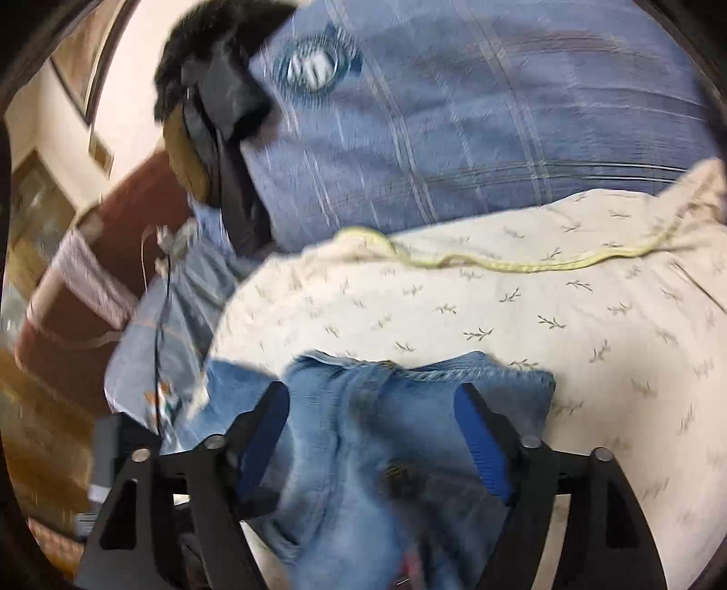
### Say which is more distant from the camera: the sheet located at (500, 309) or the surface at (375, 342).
The more distant is the surface at (375, 342).

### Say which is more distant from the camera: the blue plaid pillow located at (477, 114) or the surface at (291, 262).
The more distant is the surface at (291, 262).

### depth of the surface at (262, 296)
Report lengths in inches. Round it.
The camera is 19 in from the surface at (262, 296).

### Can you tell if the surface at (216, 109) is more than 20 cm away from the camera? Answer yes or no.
yes

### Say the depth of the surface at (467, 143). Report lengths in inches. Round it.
Maybe 11 in.

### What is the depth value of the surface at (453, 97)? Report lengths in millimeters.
Looks like 243 mm.

